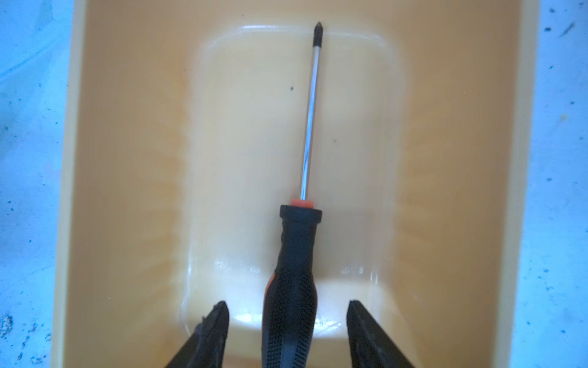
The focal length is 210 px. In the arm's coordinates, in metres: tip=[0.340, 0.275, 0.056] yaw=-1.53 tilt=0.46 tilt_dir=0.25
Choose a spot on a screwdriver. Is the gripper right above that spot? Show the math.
Screwdriver: pixel (308, 127)
Going straight down, the gripper lands at: (289, 293)
Offset right in the picture ~ 0.010 m
Offset up in the picture ~ 0.089 m
Picture right, in the arm's axes = (cos(yaw), sin(yaw)) = (cos(-1.53), sin(-1.53)) = (0.041, -0.999)
Picture up, in the arm's axes = (-sin(yaw), cos(yaw)) = (0.999, 0.041)
Move = offset right * picture right + offset up * picture up = 0.010 * (0.041, -0.999) + 0.089 * (0.999, 0.041) = (0.089, -0.006) m
Goal = tip + move = (0.340, 0.275) + (0.089, -0.006) = (0.429, 0.269) m
Distance to move = sqrt(0.089**2 + (-0.006)**2) = 0.089 m
Lined up (within 0.02 m)? 0.089 >= 0.02, so no
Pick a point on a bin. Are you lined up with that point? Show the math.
Bin: pixel (105, 159)
Going straight down, the gripper lands at: (289, 293)
Offset right in the picture ~ -0.079 m
Offset up in the picture ~ 0.064 m
Picture right, in the arm's axes = (cos(yaw), sin(yaw)) = (cos(-1.53), sin(-1.53)) = (0.041, -0.999)
Picture up, in the arm's axes = (-sin(yaw), cos(yaw)) = (0.999, 0.041)
Move = offset right * picture right + offset up * picture up = -0.079 * (0.041, -0.999) + 0.064 * (0.999, 0.041) = (0.061, 0.082) m
Goal = tip + move = (0.340, 0.275) + (0.061, 0.082) = (0.401, 0.357) m
Distance to move = sqrt(0.061**2 + 0.082**2) = 0.102 m
Lined up (within 0.02 m)? 0.102 >= 0.02, so no
